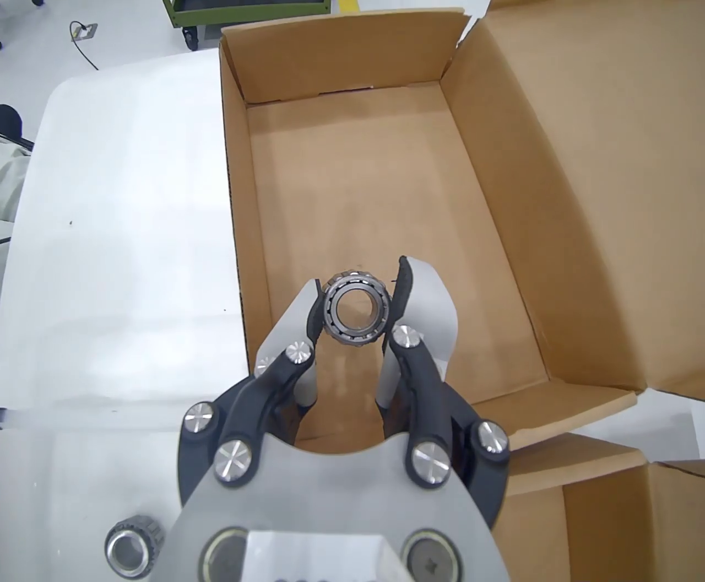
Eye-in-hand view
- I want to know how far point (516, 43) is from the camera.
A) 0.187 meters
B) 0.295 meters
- A
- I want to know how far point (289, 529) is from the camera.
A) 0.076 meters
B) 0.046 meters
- B
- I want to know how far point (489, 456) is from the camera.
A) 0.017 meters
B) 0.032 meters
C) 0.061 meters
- C
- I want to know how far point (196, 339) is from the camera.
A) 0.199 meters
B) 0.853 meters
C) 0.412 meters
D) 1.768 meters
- A
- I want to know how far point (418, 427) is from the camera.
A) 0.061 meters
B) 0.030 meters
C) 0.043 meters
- A
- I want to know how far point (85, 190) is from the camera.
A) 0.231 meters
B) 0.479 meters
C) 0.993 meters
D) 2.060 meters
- A
